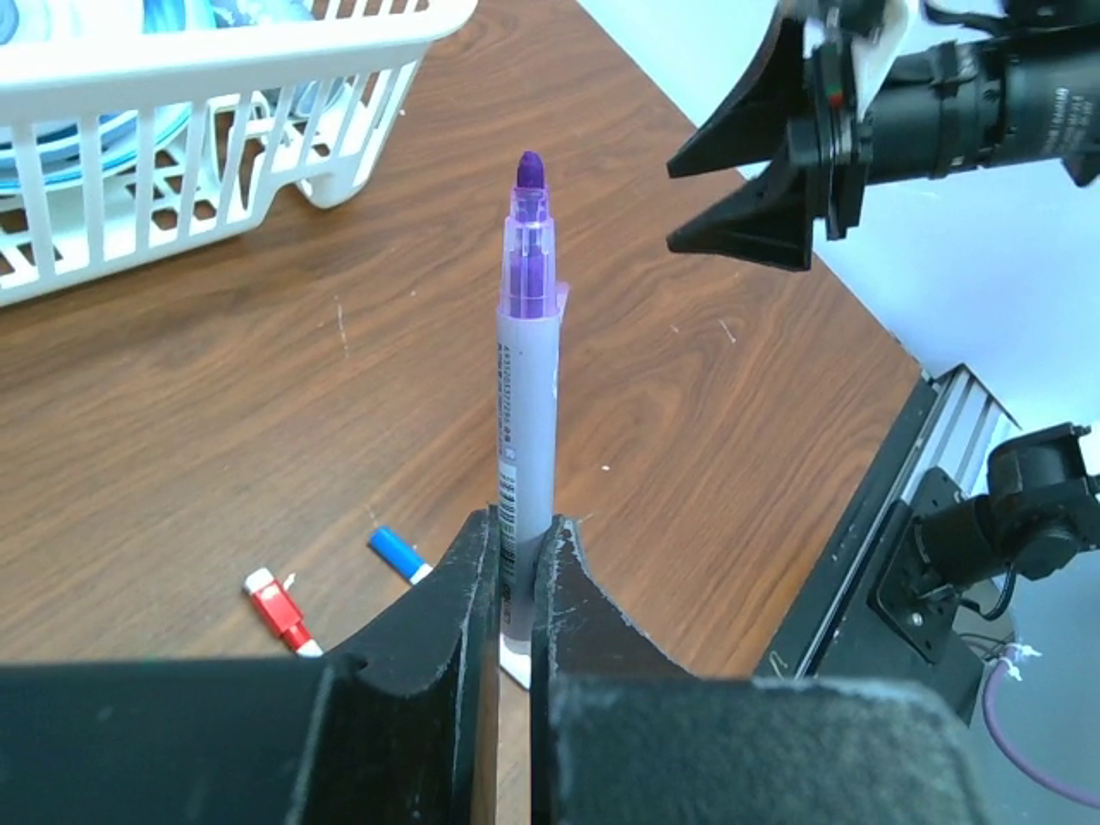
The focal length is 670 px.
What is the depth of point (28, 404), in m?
0.312
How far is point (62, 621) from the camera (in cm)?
28.0
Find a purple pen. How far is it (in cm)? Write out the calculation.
Position in the image: (533, 296)
Edges: (498, 400), (555, 404)
Size in pixels = sqrt((555 - 498)**2 + (404 - 400)**2) = 57 px
True size ~ 1.0 cm
Depth = focal length * true size / size in pixels = 670 * 1.0 / 57 = 11.8 cm
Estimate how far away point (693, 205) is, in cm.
66.9
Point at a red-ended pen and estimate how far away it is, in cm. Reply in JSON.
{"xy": [281, 614], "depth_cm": 31.0}
